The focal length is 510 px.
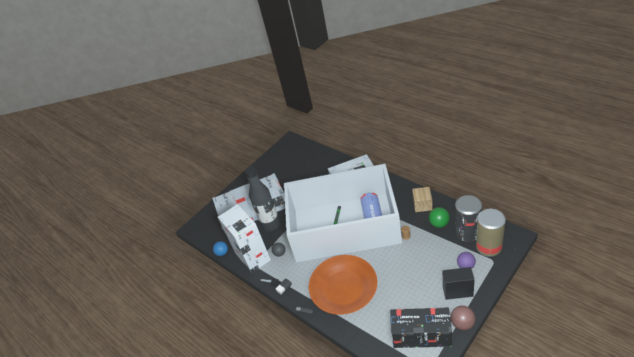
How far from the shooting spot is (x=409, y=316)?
1175 mm

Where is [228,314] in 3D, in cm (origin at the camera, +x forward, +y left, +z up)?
(244.9, 42.5, -65.3)

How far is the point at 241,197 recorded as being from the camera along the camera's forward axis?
1.625m

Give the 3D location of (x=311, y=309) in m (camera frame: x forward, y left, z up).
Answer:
(1.303, 0.014, -0.336)

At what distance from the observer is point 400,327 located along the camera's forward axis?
1.160 metres

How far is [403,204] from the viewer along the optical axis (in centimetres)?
150.8

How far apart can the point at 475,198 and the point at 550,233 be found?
134.5cm

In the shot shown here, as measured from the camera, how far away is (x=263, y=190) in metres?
1.429

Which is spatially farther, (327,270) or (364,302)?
(327,270)

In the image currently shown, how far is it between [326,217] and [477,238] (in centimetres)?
44.0

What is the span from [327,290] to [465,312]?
0.359 meters

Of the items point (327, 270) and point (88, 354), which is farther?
point (88, 354)

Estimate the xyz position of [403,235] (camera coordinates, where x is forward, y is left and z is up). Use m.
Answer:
(1.405, -0.240, -0.157)

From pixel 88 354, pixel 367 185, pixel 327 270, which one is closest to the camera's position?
pixel 327 270

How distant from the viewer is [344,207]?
1.536 metres

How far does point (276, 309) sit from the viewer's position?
2.421 meters

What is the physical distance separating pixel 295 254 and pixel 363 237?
194 millimetres

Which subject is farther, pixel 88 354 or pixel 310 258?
pixel 88 354

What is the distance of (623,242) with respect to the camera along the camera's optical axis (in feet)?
7.659

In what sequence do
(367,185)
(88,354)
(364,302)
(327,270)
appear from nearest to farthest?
1. (364,302)
2. (327,270)
3. (367,185)
4. (88,354)

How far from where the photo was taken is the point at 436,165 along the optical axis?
289.1 cm

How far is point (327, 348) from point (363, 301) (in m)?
1.045

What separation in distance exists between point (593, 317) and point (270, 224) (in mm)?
1492
